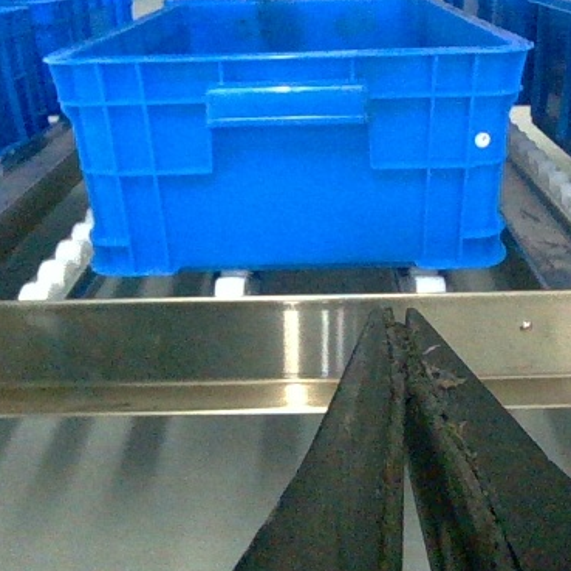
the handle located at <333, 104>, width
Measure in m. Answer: Probably around 0.023 m.
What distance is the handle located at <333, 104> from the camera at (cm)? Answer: It's roughly 38.1 cm from the lens.
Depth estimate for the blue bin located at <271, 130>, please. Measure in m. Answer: It's 0.398 m away.
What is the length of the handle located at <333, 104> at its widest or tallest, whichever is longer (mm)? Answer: 98 mm or so.
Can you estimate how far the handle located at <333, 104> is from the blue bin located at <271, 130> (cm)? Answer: Around 4.5 cm.
